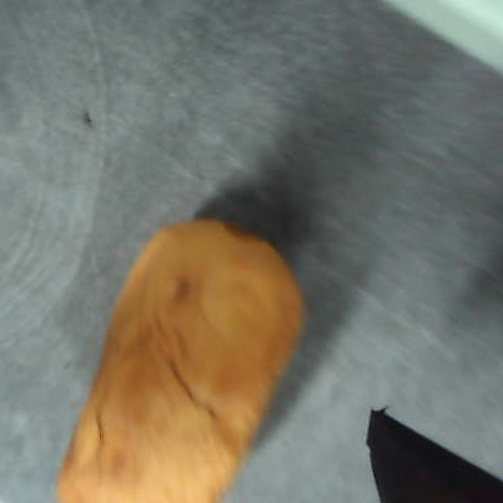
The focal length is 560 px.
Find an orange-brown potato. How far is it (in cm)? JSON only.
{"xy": [209, 312], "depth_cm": 13.3}
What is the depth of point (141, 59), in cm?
16.5
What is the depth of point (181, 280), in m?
0.137
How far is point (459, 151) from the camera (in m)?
0.150
